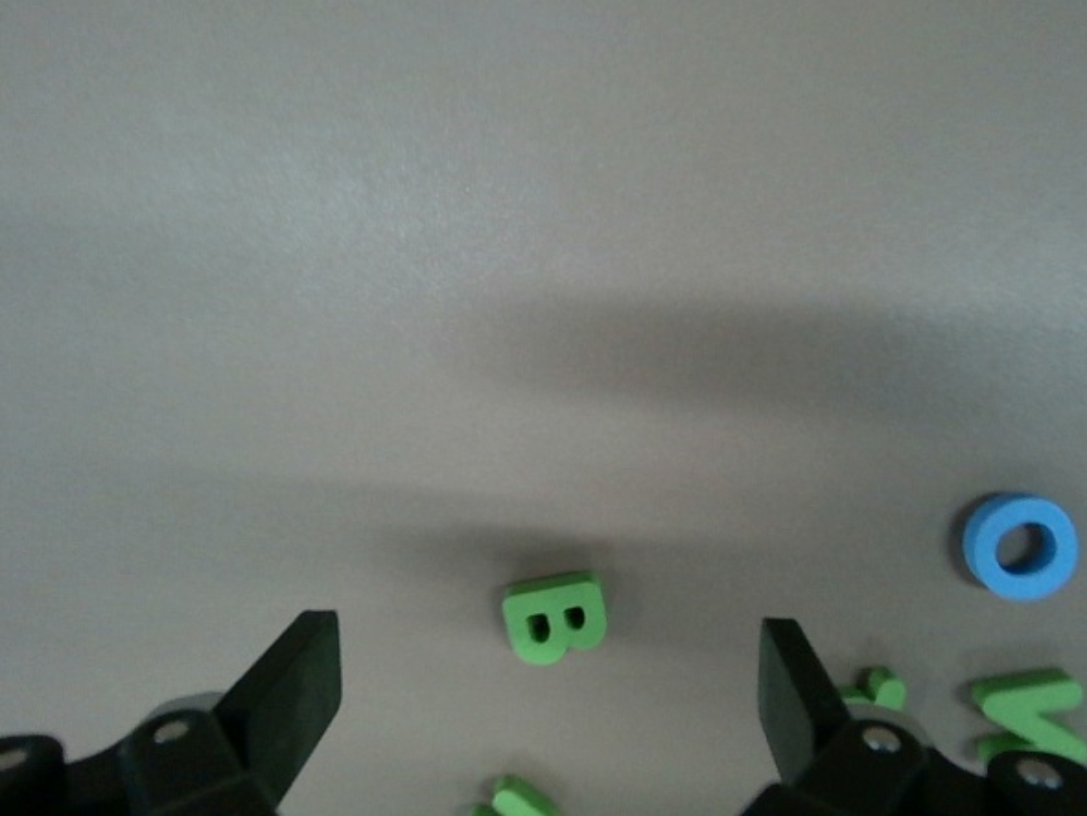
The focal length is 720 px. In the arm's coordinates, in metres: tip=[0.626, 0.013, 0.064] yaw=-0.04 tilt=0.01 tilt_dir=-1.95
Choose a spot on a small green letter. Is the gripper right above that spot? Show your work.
Small green letter: at (555, 614)
Where the gripper would land: (564, 555)
Gap right in the image ≈ -0.003 m
Gap up in the image ≈ -0.017 m
Image right, in the arm's axes = (cos(yaw), sin(yaw)) = (cos(-0.04), sin(-0.04)) = (0.999, -0.040)
Image up, in the arm's axes = (-sin(yaw), cos(yaw)) = (0.040, 0.999)
Move = gap right × image right + gap up × image up = -0.003 × (0.999, -0.040) + (-0.017) × (0.040, 0.999) = (-0.004, -0.017) m
Goal = tip + move = (0.626, 0.013) + (-0.004, -0.017) = (0.622, -0.004) m
Length of the move = √((-0.004)² + (-0.017)²) = 0.017 m
Lined up (within 0.02 m)? 0.017 < 0.02, so yes
